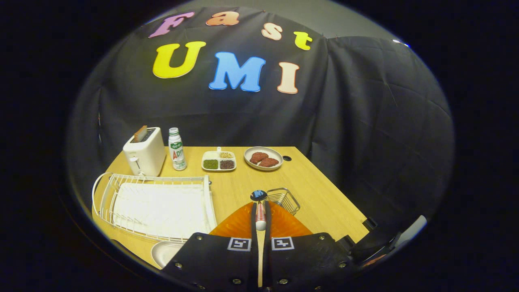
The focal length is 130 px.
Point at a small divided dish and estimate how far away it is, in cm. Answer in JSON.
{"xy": [211, 155], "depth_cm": 61.3}
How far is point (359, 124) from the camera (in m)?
0.74
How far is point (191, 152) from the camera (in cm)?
61.9
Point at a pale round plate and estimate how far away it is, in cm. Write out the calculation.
Position in the image: (273, 153)
Edge pixels: (244, 155), (282, 161)
Apparent span = √((282 - 244)² + (161 - 155)²) = 38 px
Actual span ≈ 19.5 cm
Depth = focal length · actual span / apparent span = 130 · 19.5 / 38 = 66.7 cm
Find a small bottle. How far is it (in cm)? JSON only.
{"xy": [173, 141], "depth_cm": 40.6}
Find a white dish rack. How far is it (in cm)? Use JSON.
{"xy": [159, 208], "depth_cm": 28.0}
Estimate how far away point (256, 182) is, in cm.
50.7
